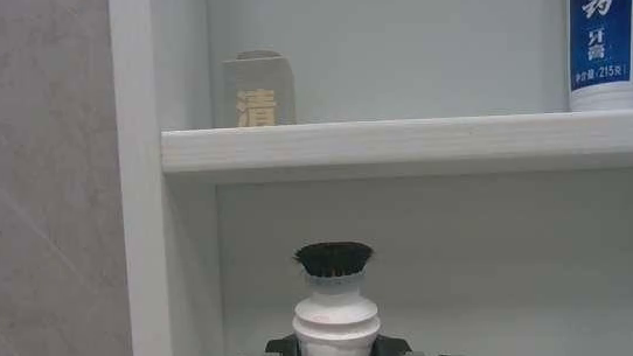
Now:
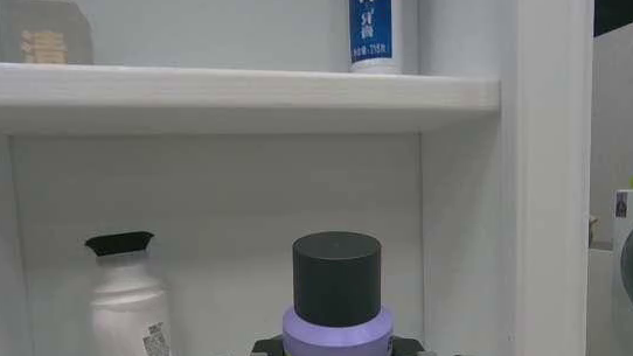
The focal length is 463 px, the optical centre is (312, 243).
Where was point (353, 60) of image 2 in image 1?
[574, 88]
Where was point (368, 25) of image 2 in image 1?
[598, 43]
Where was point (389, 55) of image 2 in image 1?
[626, 77]
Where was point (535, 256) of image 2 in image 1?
out of view
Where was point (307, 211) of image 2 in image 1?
[509, 259]
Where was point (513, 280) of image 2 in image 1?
out of view
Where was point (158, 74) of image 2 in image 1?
[370, 127]
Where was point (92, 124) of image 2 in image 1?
[294, 175]
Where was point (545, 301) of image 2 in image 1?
out of view
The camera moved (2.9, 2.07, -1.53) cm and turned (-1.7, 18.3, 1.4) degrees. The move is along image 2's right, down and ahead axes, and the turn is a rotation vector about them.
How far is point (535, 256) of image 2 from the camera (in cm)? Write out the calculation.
Same point in image 1: out of view, so can't triangulate
Depth: about 22.7 cm
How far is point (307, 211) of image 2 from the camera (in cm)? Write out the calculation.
Same point in image 1: (509, 259)
Lens distortion: small
Corrected for the turn = (509, 259) rotated by (1.7, -18.3, -1.4) degrees = (351, 242)
Parallax in x = 351 - 307 = 44 px
Pixels from centre = 351 - 312 = 39 px
Depth = (focal length * move right - pixels from centre * move ahead) / parallax = (463 * 2.9 - 39 * (-1.53)) / 44 = (1342.7 - (-59.67)) / 44 = 1402.37 / 44 = 31.9 cm
